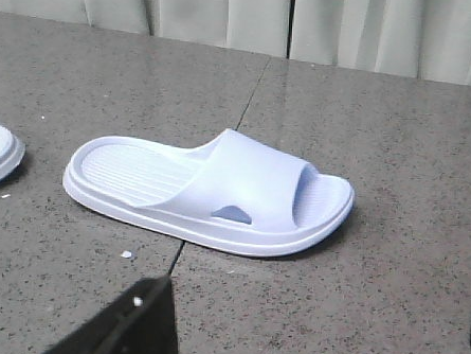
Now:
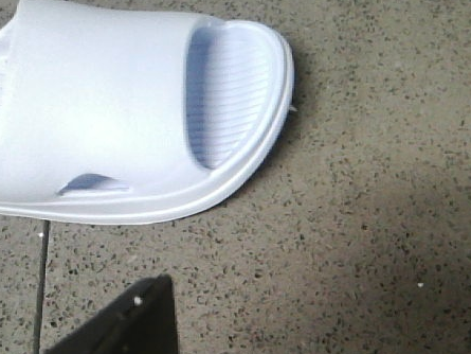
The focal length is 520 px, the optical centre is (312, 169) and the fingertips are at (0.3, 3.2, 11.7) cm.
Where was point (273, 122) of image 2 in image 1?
[338, 216]
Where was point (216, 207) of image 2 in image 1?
[290, 257]
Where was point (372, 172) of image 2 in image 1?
[388, 266]
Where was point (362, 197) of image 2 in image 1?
[380, 277]
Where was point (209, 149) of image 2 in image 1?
[299, 219]
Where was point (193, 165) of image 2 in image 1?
[291, 219]
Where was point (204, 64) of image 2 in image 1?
[304, 185]
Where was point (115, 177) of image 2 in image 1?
[247, 212]
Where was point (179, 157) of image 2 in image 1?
[285, 211]
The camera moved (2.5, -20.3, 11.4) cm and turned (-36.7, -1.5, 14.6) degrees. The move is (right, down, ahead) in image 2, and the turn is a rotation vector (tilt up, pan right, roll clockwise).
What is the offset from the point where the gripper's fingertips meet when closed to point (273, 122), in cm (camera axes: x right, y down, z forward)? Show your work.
Same point in image 1: (338, 216)
Lens distortion: small
Without the rotation = (338, 216) rotated by (36.7, 1.5, -14.6) degrees = (322, -159)
Parallax in y = -159 − 122 = -281 px
Pixels from centre = -159 − 169 = -328 px
Depth = (focal length × move down − pixels from centre × move ahead) / parallax = (520 × (-20.3) − (-328) × 11.4) / (-281) = (-10556 − (-3739.2)) / (-281) = -6816.8 / (-281) = 24.3 cm
Right of the camera = (x − centre x) × depth / focal length = (273 − 312) × 24.3 / 520 = -1.8 cm
Down from the camera = (y − centre y) × depth / focal length = (122 − 169) × 24.3 / 520 = -2.2 cm
From the fingertips = (right, down, depth) − fingertips = (-1.8, -2.2, 24.3) − (0.3, 3.2, 11.7) = (-2.1, -5.4, 12.6) cm
Is that point where the fingertips would close? no
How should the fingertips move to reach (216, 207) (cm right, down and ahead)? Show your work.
Same point in image 1: (290, 257)
Lens distortion: small
Without the rotation = (290, 257) rotated by (36.7, 1.5, -14.6) degrees = (281, -91)
Parallax in y = -91 − 207 = -298 px
Pixels from centre = -91 − 169 = -260 px
Depth = (focal length × move down − pixels from centre × move ahead) / parallax = (520 × (-20.3) − (-260) × 11.4) / (-298) = (-10556 − (-2964)) / (-298) = -7592 / (-298) = 25.5 cm
Right of the camera = (x − centre x) × depth / focal length = (216 − 312) × 25.5 / 520 = -4.7 cm
Down from the camera = (y − centre y) × depth / focal length = (207 − 169) × 25.5 / 520 = 1.9 cm
From the fingertips = (right, down, depth) − fingertips = (-4.7, 1.9, 25.5) − (0.3, 3.2, 11.7) = (-5.0, -1.3, 13.8) cm
Is that point where the fingertips would close? no
